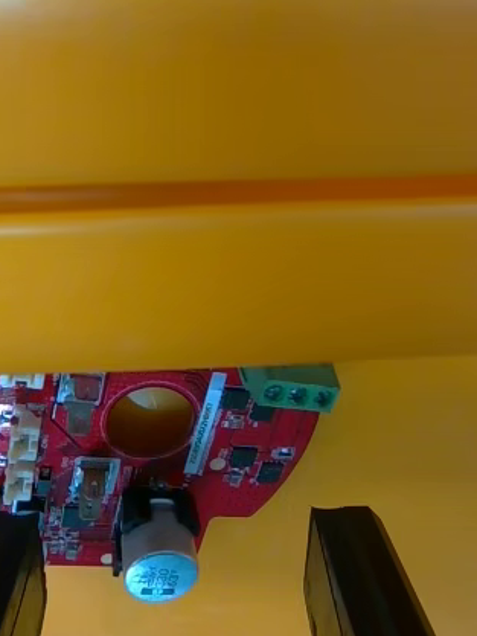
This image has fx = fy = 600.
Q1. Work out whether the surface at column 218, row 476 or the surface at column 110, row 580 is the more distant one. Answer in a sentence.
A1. Between the surface at column 110, row 580 and the surface at column 218, row 476, the one that lies farther from the camera is the surface at column 110, row 580.

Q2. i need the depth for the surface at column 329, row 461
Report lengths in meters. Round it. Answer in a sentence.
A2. From where the picture was taken, the surface at column 329, row 461 is about 0.15 metres away.

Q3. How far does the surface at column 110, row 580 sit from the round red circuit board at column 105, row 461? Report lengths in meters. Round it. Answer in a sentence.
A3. The surface at column 110, row 580 lies at a distance from the round red circuit board at column 105, row 461 of about 0.05 metres.

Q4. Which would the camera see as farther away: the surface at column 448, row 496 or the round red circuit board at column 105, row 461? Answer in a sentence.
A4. Out of the surface at column 448, row 496 and the round red circuit board at column 105, row 461, the one further from the camera is the surface at column 448, row 496.

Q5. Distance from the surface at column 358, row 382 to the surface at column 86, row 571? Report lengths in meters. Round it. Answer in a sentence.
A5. The actual distance between the surface at column 86, row 571 and the surface at column 358, row 382 is close to 0.09 metres.

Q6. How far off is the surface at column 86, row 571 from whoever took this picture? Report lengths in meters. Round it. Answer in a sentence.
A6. The distance from the camera to the surface at column 86, row 571 is 0.16 metres.

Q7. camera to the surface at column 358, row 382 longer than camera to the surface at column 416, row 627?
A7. Yep.

